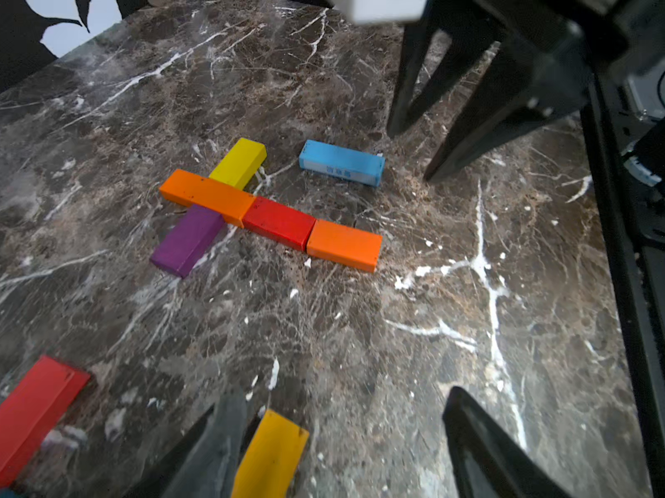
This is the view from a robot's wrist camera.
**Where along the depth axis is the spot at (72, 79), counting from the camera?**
about 374 mm

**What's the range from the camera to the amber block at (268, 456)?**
about 166 mm

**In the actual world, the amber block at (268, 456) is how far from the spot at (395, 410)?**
about 84 mm

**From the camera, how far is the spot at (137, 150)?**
about 311 mm

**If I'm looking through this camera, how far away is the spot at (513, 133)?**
about 148 mm

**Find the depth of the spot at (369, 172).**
about 279 mm

